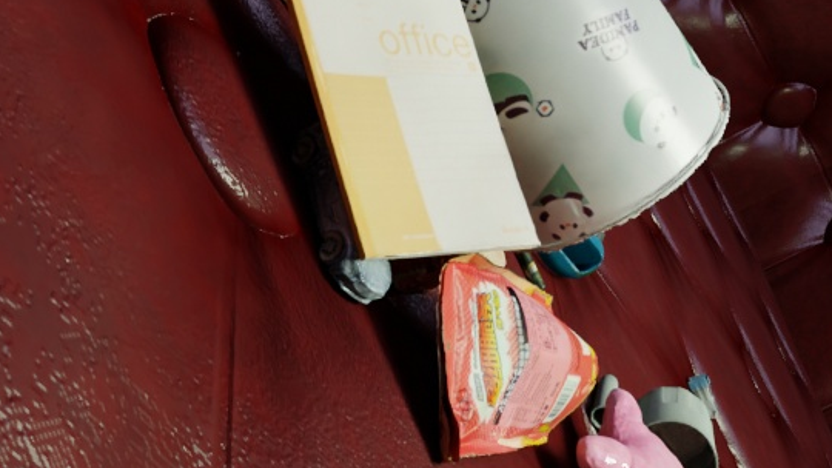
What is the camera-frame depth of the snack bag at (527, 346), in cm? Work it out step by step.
Opposite edges: (479, 256), (479, 456)
Physical size parallel to the image plane ~ 13.2 cm
Size in pixels = 456 - 256 = 200 px
Focal length ~ 1410 px
Depth = focal length * physical size / size in pixels = 1410 * 13.2 / 200 = 93.1 cm
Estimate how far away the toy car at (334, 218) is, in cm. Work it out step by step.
Opposite edges: (296, 138), (380, 300)
Physical size parallel to the image plane ~ 11.1 cm
Size in pixels = sqrt((380 - 296)**2 + (300 - 138)**2) = 182 px
Depth = focal length * physical size / size in pixels = 1410 * 11.1 / 182 = 86.0 cm
